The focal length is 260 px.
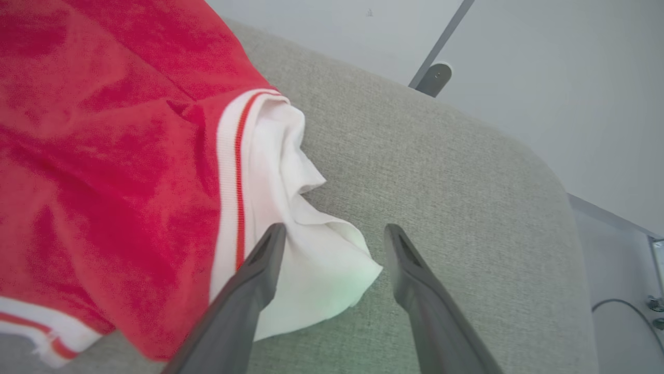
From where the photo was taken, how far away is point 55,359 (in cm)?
10.5

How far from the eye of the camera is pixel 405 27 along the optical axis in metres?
0.345

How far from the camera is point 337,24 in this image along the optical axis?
347mm

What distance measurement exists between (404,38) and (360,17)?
7.1 cm

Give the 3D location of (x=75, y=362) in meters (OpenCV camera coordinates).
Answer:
(-0.118, 0.082, 0.110)

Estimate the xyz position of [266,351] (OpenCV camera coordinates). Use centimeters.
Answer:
(-3.4, 8.7, 13.3)

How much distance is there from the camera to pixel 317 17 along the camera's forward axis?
342 millimetres

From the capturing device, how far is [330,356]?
0.140 m

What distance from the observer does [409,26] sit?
34.4 centimetres

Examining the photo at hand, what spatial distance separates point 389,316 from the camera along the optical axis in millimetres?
156

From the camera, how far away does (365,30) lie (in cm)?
35.1

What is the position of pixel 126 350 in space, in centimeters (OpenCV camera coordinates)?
(-9.7, 7.9, 11.7)

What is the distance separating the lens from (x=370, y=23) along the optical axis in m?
0.341
